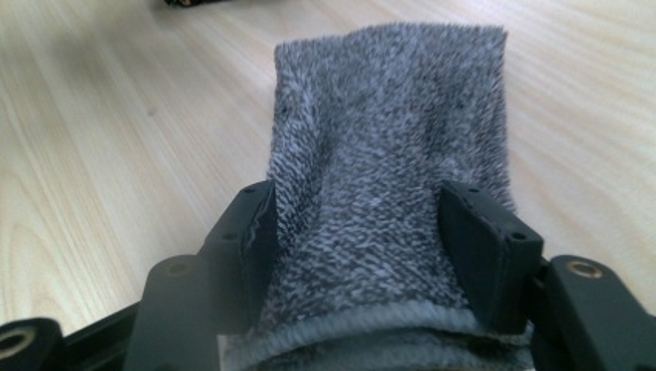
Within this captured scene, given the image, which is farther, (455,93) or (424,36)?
(424,36)

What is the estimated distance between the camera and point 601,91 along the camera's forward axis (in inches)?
5.85

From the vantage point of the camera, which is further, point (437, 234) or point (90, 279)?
point (90, 279)

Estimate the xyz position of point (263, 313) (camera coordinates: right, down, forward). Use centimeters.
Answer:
(-1.6, 3.2, 8.4)

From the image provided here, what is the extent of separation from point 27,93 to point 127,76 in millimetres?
67

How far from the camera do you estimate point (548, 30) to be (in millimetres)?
170

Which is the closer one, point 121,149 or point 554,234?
point 554,234

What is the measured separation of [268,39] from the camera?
19.8cm

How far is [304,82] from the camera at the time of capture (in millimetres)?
148

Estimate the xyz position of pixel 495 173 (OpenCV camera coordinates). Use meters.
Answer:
(0.056, -0.004, 0.112)

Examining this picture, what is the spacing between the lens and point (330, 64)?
0.514ft

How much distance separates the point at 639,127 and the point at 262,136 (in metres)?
0.16

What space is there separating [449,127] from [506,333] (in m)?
0.07

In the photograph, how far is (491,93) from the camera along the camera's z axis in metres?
0.12

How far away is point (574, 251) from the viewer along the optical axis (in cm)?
11.9

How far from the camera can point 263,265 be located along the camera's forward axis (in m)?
0.08

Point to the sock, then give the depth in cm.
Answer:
(387, 132), 11.6 cm

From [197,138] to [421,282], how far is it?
13.3 centimetres
